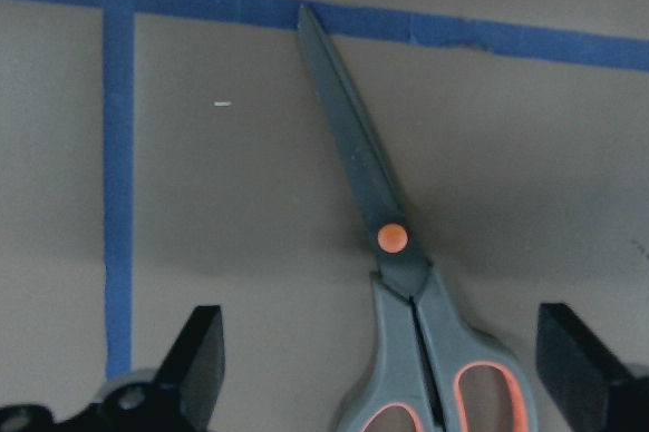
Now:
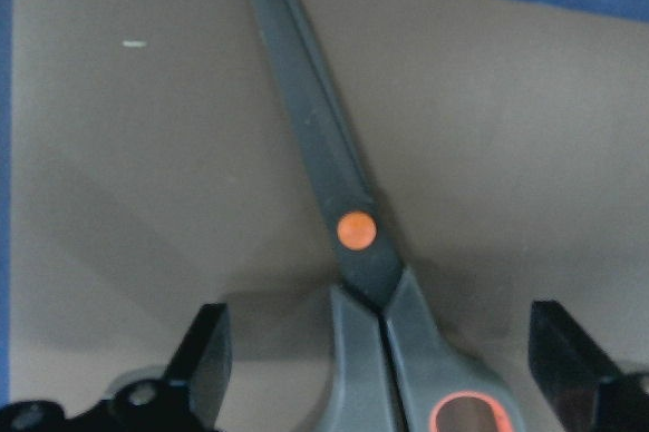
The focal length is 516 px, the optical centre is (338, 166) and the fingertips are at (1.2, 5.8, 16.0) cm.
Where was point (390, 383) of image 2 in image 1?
[422, 355]
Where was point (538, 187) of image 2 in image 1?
[536, 200]
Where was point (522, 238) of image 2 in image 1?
[524, 240]
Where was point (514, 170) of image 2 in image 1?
[516, 187]
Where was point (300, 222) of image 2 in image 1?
[347, 225]
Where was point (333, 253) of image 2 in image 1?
[375, 253]
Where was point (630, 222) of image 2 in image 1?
[614, 225]
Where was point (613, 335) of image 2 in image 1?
[606, 319]
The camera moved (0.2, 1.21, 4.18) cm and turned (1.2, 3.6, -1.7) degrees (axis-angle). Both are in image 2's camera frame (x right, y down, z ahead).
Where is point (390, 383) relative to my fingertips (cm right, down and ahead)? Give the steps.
Same point in image 1: (422, 355)
Lens distortion: small
With the camera's turn undone = (422, 355) rotated by (-1.2, -3.6, 1.7) degrees = (384, 368)
Parallax in y = 368 - 383 = -15 px
Pixels from centre = 368 - 166 = 202 px
Depth = (focal length * move down - pixels from centre * move ahead) / parallax = (516 * 1.21 - 202 * 4.18) / (-15) = (624.36 - 844.36) / (-15) = -220 / (-15) = 14.7 cm
Right of the camera = (x - centre x) * depth / focal length = (390 - 338) * 14.7 / 516 = 1.5 cm
Down from the camera = (y - centre y) * depth / focal length = (383 - 166) * 14.7 / 516 = 6.2 cm
Offset = (right, down, depth) - fingertips = (1.5, 6.2, 14.7) - (1.2, 5.8, 16.0) = (0.3, 0.4, -1.3) cm
Would the fingertips close on that exact spot? yes
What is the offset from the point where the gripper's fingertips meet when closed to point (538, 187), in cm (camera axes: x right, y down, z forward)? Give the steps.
Same point in image 1: (536, 200)
Lens distortion: small
With the camera's turn undone = (536, 200) rotated by (-1.2, -3.6, 1.7) degrees = (499, 215)
Parallax in x = 499 - 538 = -39 px
Pixels from centre = 499 - 338 = 161 px
Depth = (focal length * move right - pixels from centre * move ahead) / parallax = (516 * 0.2 - 161 * 4.18) / (-39) = (103.2 - 672.98) / (-39) = -569.78 / (-39) = 14.6 cm
Right of the camera = (x - centre x) * depth / focal length = (538 - 338) * 14.6 / 516 = 5.7 cm
Down from the camera = (y - centre y) * depth / focal length = (187 - 166) * 14.6 / 516 = 0.6 cm
Offset = (right, down, depth) - fingertips = (5.7, 0.6, 14.6) - (1.2, 5.8, 16.0) = (4.5, -5.2, -1.4) cm
Would the fingertips close on that exact spot? no
